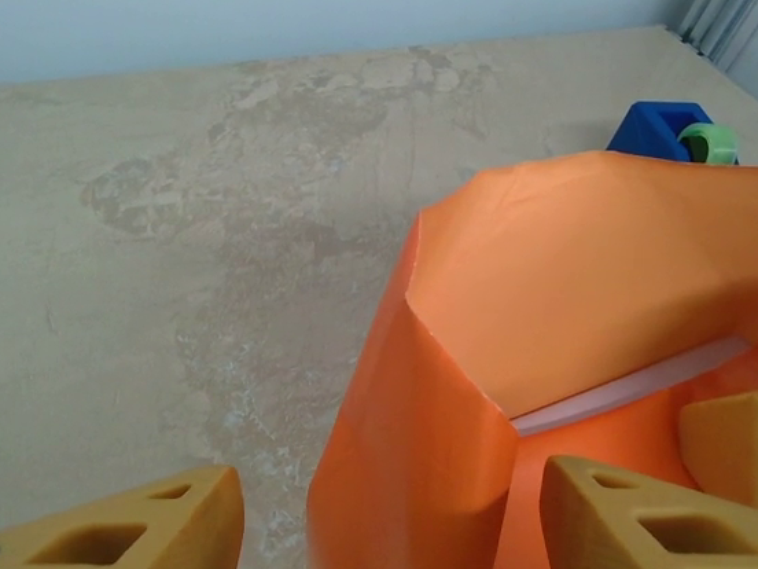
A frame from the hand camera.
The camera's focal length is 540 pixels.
If the gripper's shell got scuffed by the green roll, which side, right or left in the camera's view, would the scuff least likely be on? Return JSON.
=> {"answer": "left"}
Would a gripper entering from the left border of the photo reach the green roll sooner than one entering from the right border? Return JSON.
=> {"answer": "no"}
